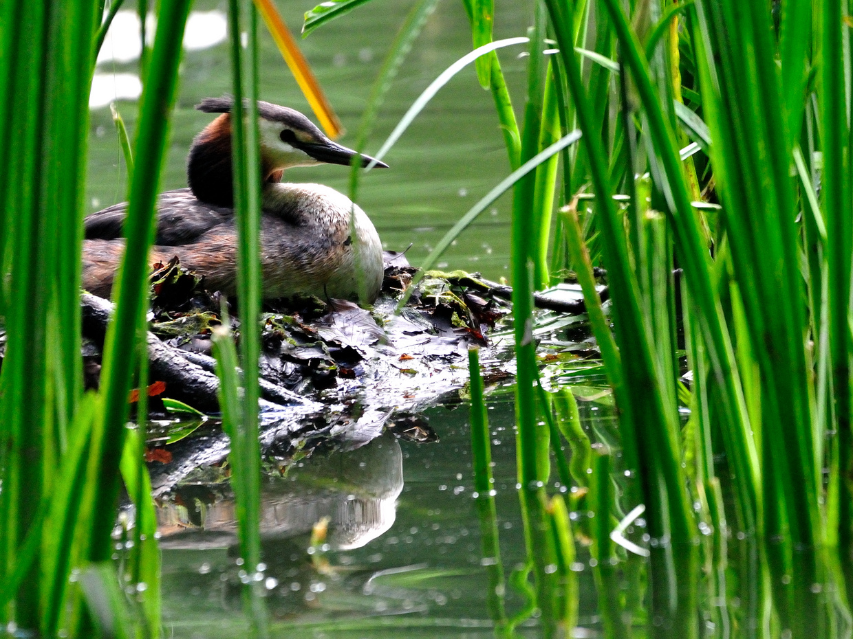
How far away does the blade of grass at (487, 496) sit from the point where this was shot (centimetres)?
around 109.6cm

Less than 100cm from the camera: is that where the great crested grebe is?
no

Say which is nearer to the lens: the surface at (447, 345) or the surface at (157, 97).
the surface at (157, 97)

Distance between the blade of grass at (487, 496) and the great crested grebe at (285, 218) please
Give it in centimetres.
around 68.3cm

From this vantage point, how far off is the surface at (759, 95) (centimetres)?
around 92.7cm

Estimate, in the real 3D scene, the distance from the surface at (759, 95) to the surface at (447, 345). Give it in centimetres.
around 65.2cm

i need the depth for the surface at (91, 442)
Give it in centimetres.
around 87.4cm

